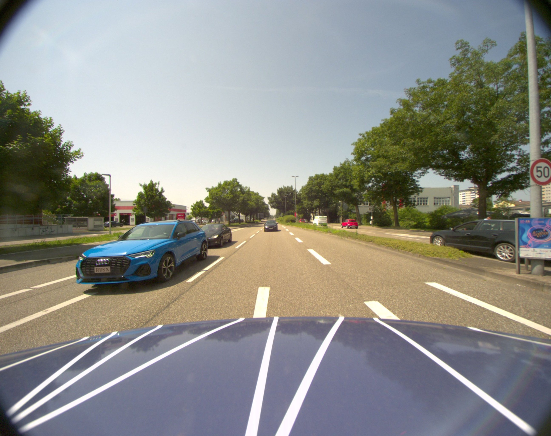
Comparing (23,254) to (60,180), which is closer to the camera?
(23,254)

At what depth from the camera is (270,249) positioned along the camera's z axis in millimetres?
10521

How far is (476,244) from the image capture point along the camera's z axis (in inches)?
285

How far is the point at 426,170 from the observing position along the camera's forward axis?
22.9m

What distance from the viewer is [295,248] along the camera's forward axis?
10.5m

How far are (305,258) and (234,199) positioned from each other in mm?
38524

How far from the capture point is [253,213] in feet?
261

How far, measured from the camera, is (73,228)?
21394mm

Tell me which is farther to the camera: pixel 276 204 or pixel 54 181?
pixel 276 204

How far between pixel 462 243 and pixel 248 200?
40755 mm

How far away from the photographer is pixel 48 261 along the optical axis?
8.32m

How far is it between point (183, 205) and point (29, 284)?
75.2 metres

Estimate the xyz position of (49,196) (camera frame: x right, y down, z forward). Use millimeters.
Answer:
(-12396, -1266, 10567)

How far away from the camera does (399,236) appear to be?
17.8 m

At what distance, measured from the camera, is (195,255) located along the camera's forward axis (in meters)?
6.90

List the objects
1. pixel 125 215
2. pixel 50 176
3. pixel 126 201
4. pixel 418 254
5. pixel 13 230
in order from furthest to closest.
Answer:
pixel 125 215 > pixel 126 201 > pixel 13 230 > pixel 50 176 > pixel 418 254

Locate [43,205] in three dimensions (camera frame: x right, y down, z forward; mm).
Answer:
(-12367, -799, 10280)

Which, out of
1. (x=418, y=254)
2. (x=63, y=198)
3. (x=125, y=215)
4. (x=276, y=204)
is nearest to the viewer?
(x=418, y=254)

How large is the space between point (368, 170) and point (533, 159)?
46.8 ft

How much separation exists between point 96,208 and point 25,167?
2466 cm

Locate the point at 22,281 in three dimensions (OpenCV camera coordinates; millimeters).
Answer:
(-7988, 1919, 6092)

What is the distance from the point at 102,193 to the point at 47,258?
27.2m

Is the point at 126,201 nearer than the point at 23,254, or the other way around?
the point at 23,254
